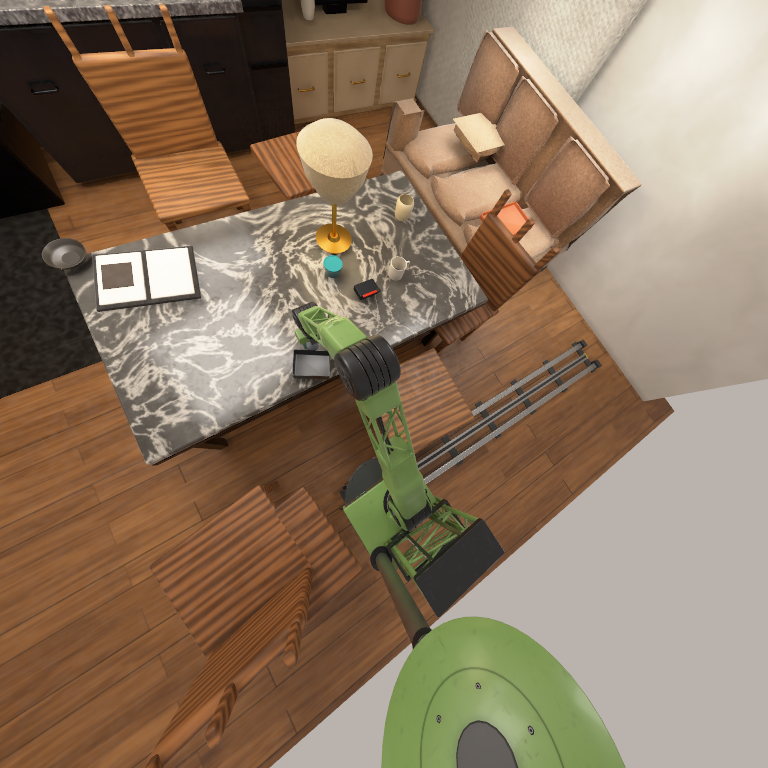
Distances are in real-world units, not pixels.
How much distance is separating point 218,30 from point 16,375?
2.554 m

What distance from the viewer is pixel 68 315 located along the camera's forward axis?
6.132 ft

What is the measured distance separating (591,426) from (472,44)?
11.478 ft

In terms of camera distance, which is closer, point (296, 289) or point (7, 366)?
point (296, 289)

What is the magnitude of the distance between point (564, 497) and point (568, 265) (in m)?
2.137

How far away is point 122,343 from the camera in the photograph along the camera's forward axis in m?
1.213

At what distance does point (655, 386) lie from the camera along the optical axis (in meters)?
2.481

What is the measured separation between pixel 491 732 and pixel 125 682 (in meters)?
2.200

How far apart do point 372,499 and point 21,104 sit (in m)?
3.055

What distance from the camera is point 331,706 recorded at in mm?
1602

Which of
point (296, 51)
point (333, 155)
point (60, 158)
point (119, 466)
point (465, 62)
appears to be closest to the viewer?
point (333, 155)

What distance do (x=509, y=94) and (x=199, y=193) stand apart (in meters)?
2.361

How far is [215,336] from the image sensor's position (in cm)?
129.7

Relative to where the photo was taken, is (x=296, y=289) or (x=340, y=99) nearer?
(x=296, y=289)

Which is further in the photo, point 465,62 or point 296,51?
point 465,62

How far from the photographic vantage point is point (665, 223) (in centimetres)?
196.3

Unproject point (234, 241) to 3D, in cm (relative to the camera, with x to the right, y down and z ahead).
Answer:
(-78.8, -75.1, 144.1)

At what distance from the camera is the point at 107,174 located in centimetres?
210.5

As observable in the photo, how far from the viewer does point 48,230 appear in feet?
6.523

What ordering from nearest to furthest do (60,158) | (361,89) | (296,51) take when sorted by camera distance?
1. (60,158)
2. (296,51)
3. (361,89)

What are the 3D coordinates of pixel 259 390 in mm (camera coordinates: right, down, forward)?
(-579, 30, 1271)

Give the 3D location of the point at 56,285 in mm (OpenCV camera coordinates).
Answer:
(-2279, -685, 1903)

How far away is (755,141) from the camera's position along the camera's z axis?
152.2 centimetres
